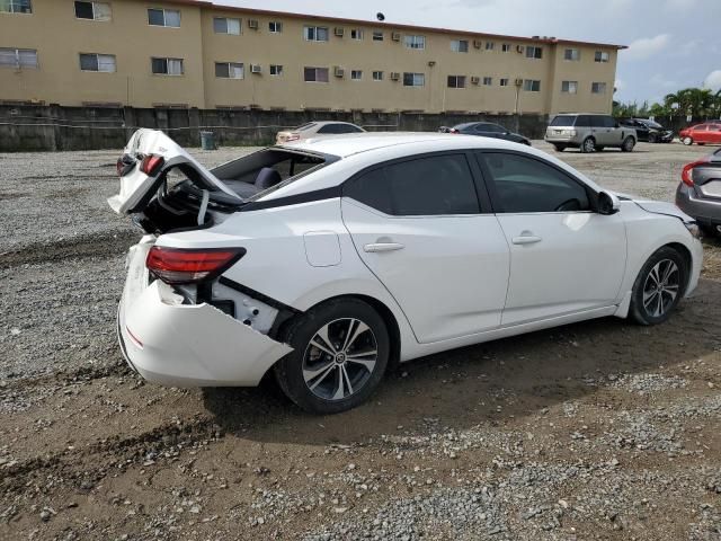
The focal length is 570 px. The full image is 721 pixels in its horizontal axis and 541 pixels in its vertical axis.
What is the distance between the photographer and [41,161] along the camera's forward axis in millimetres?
18469

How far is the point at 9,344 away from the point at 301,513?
2.86 metres

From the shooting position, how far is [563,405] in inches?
137

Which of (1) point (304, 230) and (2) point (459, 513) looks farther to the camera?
(1) point (304, 230)

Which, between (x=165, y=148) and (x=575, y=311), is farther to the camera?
(x=575, y=311)

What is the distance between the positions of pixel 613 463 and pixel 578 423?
1.28ft

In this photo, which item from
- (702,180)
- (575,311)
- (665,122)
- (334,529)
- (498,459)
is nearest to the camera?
(334,529)

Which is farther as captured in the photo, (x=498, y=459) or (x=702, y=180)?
(x=702, y=180)

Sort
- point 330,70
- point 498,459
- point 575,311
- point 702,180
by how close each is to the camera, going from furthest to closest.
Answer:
point 330,70 → point 702,180 → point 575,311 → point 498,459

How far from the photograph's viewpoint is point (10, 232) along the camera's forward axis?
762 centimetres

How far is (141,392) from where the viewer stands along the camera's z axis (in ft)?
11.6

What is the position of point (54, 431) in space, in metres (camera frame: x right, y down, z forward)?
(-1.67, 0.88, 3.13)

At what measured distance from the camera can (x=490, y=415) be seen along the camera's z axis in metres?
3.35

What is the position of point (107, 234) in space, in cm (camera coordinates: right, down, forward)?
(-338, -47, 766)

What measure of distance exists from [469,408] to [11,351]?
3.19 m

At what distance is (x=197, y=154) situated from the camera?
22594 mm

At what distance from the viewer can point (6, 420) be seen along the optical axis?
320 cm

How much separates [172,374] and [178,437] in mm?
398

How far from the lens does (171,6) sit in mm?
32469

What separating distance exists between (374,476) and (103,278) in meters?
4.06

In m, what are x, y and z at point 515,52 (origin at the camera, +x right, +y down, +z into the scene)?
(11.75, -16.53, 43.44)

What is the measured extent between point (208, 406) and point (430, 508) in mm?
1490

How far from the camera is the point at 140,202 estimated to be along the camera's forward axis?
120 inches
